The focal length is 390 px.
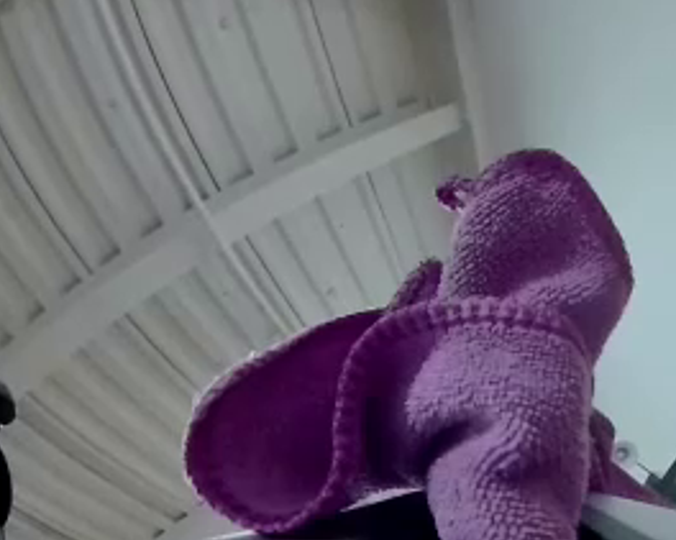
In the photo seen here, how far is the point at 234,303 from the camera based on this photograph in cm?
205.5

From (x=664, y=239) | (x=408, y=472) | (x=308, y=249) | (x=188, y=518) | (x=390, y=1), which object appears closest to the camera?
(x=408, y=472)

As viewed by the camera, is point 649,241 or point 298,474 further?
point 649,241

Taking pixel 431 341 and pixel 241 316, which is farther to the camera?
pixel 241 316

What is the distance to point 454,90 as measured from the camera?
163.2cm

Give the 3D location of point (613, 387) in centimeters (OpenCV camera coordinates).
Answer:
(163.1, 74.2, 189.1)

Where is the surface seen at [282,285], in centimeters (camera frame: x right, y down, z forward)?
(-28.0, 7.7, 211.2)

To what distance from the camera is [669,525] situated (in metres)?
0.047

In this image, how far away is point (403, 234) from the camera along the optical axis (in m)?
2.251

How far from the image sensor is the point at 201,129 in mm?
1704

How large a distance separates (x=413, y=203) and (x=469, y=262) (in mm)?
2163

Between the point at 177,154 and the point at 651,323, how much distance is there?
7.187 feet

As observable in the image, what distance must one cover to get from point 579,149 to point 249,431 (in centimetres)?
155.0

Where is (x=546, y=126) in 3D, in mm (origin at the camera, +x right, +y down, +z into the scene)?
(779, -600, 1351)

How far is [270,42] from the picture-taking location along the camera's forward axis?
1.632m

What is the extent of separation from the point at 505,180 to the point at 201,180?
185.4 centimetres

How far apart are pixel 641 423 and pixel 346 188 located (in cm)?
226.8

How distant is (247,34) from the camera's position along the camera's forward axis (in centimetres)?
159.3

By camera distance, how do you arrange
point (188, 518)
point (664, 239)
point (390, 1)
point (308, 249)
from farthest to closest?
1. point (188, 518)
2. point (308, 249)
3. point (390, 1)
4. point (664, 239)

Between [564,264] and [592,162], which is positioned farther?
[592,162]

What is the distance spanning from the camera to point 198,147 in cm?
173.0

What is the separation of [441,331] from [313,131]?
1904 millimetres

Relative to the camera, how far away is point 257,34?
160.5 cm
